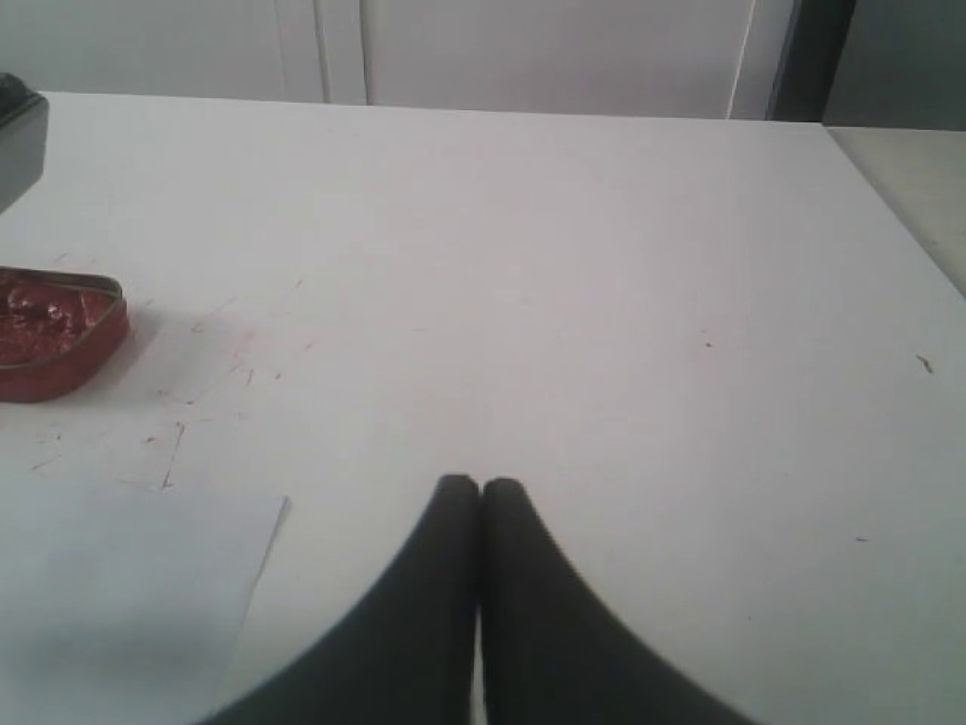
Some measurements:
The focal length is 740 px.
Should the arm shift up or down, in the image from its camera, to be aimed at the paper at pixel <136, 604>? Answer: down
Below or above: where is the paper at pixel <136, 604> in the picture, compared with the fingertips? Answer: below
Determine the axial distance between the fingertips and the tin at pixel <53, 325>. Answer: ~27.5 cm
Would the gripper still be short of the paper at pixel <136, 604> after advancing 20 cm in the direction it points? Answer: no
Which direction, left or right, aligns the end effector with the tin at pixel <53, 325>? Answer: left
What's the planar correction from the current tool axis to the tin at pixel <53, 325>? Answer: left 22.3 cm / down 6.3 cm
